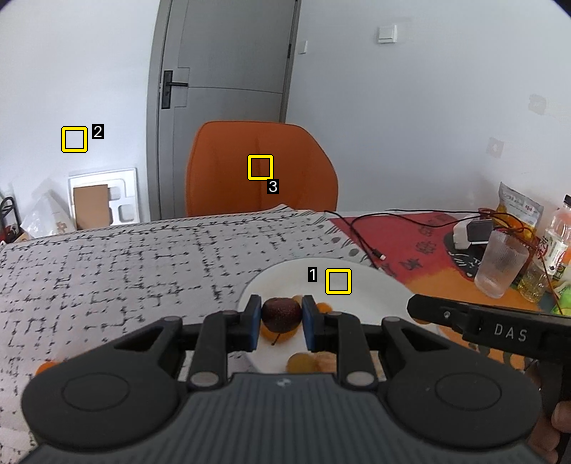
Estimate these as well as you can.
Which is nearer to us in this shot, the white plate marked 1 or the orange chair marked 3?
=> the white plate
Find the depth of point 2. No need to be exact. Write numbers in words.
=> one hundred twelve centimetres
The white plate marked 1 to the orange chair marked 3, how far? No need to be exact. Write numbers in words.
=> fifty-four centimetres
